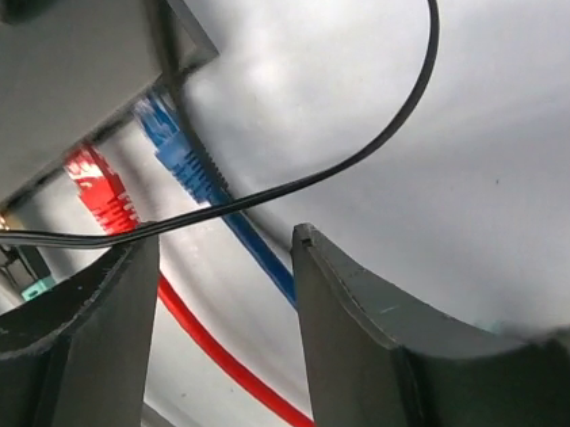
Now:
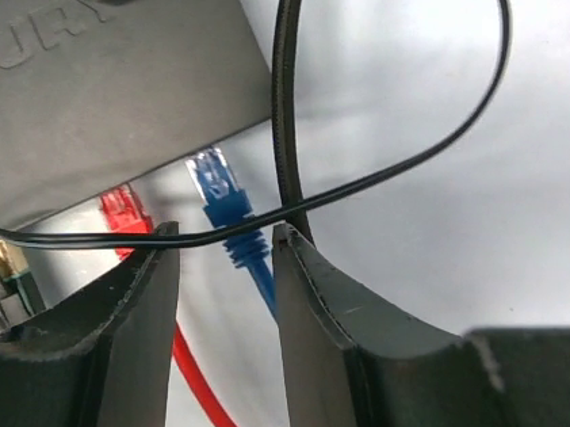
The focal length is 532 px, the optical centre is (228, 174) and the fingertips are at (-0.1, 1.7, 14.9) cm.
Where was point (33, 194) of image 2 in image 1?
[10, 170]
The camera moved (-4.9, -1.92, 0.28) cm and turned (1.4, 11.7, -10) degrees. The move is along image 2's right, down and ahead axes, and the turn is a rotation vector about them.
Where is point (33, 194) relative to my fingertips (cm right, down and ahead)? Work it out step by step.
In image 1: (10, 170)
Lens distortion: small
Corrected for the turn = (10, 170) rotated by (-1.4, -11.7, 10) degrees = (-126, 131)
Parallax in x = -126 - 33 = -159 px
Pixels from centre = -126 - 228 = -354 px
Depth = (focal length · move right - pixels from centre · move ahead) / parallax = (532 · (-4.9) - (-354) · 0.28) / (-159) = (-2606.8 - (-99.12)) / (-159) = -2507.68 / (-159) = 15.8 cm
Right of the camera = (x - centre x) · depth / focal length = (33 - 228) · 15.8 / 532 = -5.8 cm
Down from the camera = (y - centre y) · depth / focal length = (194 - 174) · 15.8 / 532 = 0.6 cm
From the fingertips = (right, down, depth) - fingertips = (-5.8, 0.6, 15.8) - (-0.1, 1.7, 14.9) = (-5.7, -1.1, 0.9) cm
Between the fingers? no
